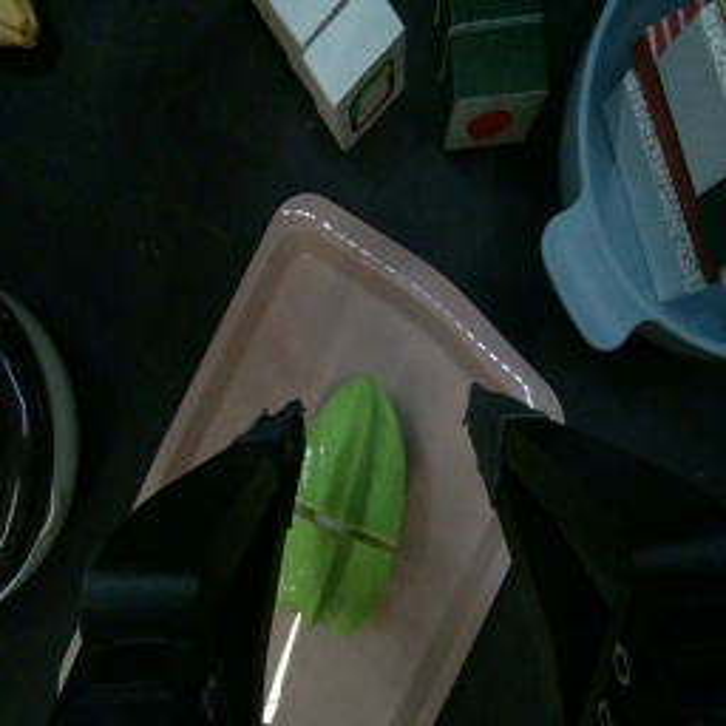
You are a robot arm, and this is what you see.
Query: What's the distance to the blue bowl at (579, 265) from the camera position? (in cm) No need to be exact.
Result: 16 centimetres
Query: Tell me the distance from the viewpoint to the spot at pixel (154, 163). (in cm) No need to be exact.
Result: 24 centimetres
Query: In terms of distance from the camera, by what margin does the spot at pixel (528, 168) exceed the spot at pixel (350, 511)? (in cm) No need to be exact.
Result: 3 centimetres
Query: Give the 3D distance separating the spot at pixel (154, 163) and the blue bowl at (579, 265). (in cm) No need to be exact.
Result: 21 centimetres
